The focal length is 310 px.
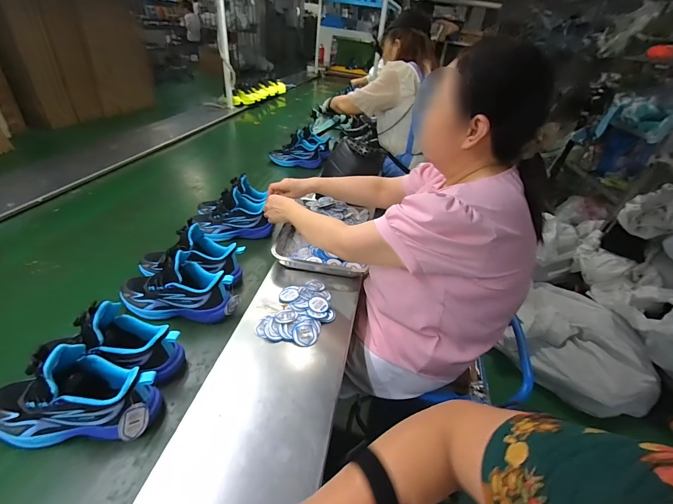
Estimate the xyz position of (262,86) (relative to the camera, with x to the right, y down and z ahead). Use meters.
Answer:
(-0.522, -1.162, 2.200)

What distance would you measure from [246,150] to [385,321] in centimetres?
156.1

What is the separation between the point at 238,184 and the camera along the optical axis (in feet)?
3.01

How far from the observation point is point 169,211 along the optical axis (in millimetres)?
1474

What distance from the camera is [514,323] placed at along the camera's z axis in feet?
2.71

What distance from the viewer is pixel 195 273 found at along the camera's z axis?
676mm

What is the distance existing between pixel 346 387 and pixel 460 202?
1.790 feet

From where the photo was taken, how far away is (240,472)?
45.5 cm

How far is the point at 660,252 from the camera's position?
4.729ft

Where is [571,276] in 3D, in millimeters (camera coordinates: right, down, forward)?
(1261, 131, 1675)

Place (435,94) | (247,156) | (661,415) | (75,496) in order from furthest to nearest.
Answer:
(247,156) > (661,415) > (435,94) > (75,496)

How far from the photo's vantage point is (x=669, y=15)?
5.089 ft

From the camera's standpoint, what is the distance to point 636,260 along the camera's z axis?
1.53 m

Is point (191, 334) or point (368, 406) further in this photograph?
point (368, 406)

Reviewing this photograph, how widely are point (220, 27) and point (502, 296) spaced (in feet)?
6.43

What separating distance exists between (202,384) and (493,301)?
556 millimetres

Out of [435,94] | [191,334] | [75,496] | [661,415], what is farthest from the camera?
[661,415]

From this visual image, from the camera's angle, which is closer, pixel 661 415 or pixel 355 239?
pixel 355 239

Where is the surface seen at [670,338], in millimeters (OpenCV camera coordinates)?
(1223, 315, 1144)

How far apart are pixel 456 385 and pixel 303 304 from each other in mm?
451

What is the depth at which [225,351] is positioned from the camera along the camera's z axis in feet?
1.98

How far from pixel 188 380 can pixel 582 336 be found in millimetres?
1554

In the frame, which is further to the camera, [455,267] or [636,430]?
[636,430]
